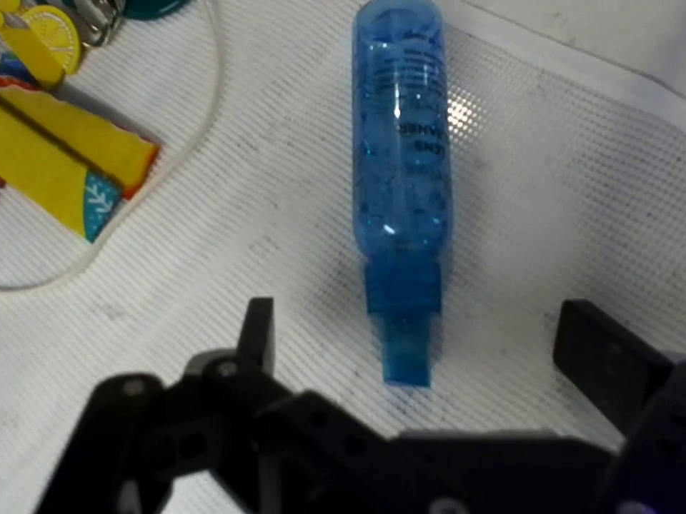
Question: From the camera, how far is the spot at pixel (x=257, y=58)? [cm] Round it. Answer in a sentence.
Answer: It's about 21 cm away.

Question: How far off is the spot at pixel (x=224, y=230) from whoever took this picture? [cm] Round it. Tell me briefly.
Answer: Depth: 19 cm.

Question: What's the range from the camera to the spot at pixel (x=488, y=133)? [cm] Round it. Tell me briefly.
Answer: Around 18 cm.

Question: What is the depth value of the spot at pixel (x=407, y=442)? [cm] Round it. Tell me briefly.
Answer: 10 cm.

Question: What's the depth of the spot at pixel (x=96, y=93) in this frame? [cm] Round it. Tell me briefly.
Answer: Estimated at 22 cm.

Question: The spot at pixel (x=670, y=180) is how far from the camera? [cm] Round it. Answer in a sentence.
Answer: The camera is 17 cm from the spot at pixel (x=670, y=180).

